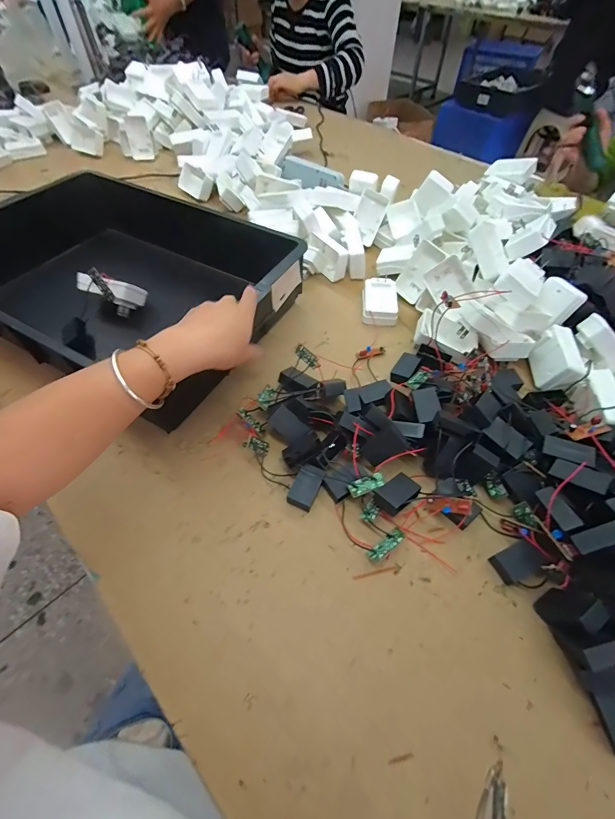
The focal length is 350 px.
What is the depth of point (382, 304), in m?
0.554
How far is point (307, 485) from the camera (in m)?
0.383
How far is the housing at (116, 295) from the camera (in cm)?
51.7
